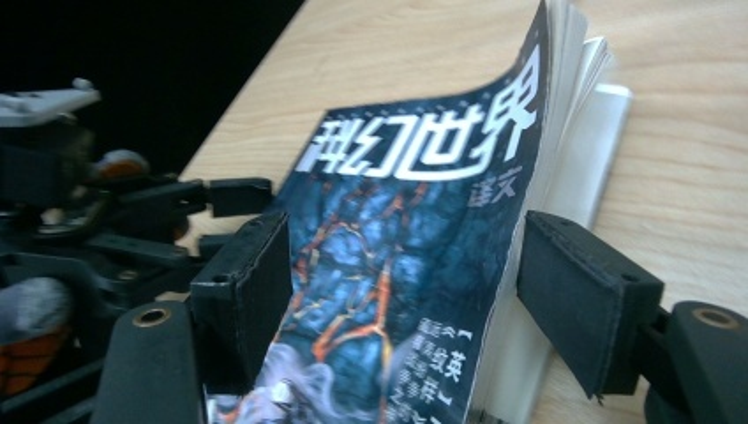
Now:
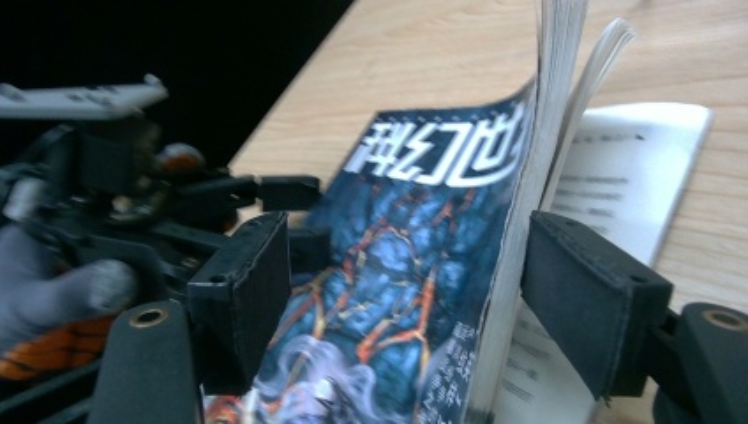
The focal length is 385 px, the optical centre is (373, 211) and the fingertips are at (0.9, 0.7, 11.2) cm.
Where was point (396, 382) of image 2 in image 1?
[356, 378]
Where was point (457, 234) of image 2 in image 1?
[410, 228]
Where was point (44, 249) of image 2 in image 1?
out of view
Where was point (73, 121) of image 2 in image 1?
out of view
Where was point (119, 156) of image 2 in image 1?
[45, 166]
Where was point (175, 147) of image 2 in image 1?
[115, 154]
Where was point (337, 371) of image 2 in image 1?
[294, 372]
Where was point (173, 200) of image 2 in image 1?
[114, 210]
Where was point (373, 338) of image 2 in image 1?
[328, 335]
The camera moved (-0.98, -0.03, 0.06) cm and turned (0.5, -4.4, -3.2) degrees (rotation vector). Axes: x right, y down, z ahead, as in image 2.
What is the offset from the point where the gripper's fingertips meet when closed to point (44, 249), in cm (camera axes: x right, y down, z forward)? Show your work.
Same point in image 1: out of view, so can't triangulate
Depth by eye ≈ 18.5 cm
Right of the camera ≈ -16.0 cm
Down from the camera ≈ 1.9 cm
From the fingertips = (right, down, depth) - fingertips = (-16.0, 1.9, 18.5) - (0.9, 0.7, 11.2) = (-16.9, 1.2, 7.3) cm
Is that point where the fingertips would close? no
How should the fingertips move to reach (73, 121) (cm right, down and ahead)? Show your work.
Same point in image 1: out of view, so can't triangulate
Depth by eye ≈ 16.9 cm
Right of the camera = (x - centre x) × depth / focal length = (73 - 373) × 16.9 / 385 = -13.2 cm
Down from the camera = (y - centre y) × depth / focal length = (121 - 211) × 16.9 / 385 = -4.0 cm
From the fingertips = (right, down, depth) - fingertips = (-13.2, -4.0, 16.9) - (0.9, 0.7, 11.2) = (-14.1, -4.7, 5.7) cm
Is that point where the fingertips would close? no
